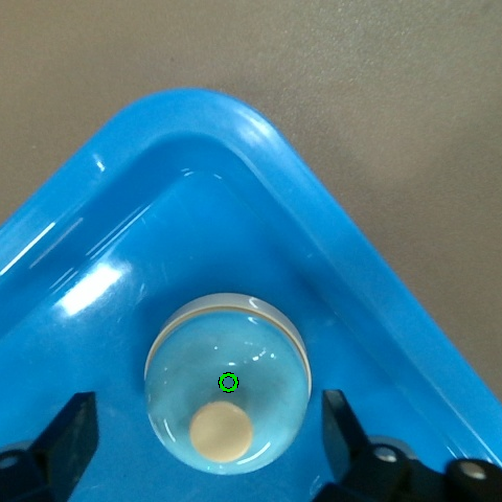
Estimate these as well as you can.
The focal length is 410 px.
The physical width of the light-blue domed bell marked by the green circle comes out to 6 centimeters.
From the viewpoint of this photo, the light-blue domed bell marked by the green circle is 13 centimeters away.
